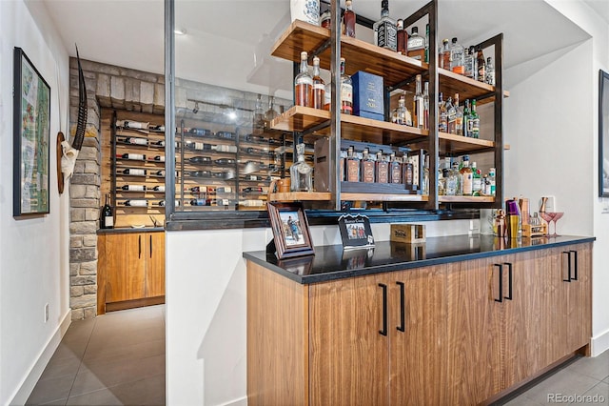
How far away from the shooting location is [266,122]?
2025 millimetres

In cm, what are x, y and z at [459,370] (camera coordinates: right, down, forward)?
(75, 81, 160)

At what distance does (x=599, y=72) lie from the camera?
251 centimetres

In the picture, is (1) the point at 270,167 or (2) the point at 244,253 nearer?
(2) the point at 244,253

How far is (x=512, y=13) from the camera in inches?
83.4

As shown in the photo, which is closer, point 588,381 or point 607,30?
point 588,381

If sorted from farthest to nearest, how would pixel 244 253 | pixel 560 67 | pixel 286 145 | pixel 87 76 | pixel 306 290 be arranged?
1. pixel 87 76
2. pixel 560 67
3. pixel 286 145
4. pixel 244 253
5. pixel 306 290

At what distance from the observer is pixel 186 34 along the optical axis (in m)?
1.92

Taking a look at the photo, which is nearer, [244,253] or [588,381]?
[244,253]

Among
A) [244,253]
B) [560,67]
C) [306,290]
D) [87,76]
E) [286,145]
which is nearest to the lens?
[306,290]

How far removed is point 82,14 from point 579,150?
3932 millimetres

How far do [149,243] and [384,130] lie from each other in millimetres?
3032

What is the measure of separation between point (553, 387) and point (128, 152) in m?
4.64

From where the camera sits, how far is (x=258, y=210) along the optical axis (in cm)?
183

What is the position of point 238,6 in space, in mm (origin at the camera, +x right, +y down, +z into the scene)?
(-419, -1245, 2082)

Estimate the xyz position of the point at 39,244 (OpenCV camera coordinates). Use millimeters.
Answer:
(-1832, 286, 2271)

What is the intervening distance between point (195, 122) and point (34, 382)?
6.36 ft

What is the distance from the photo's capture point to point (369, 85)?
5.96 ft

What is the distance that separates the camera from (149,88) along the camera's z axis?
364cm

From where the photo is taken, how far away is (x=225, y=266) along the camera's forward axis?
168 centimetres

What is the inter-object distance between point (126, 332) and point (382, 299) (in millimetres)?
2646

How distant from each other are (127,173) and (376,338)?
3734mm

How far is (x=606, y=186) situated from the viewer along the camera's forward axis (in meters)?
2.54
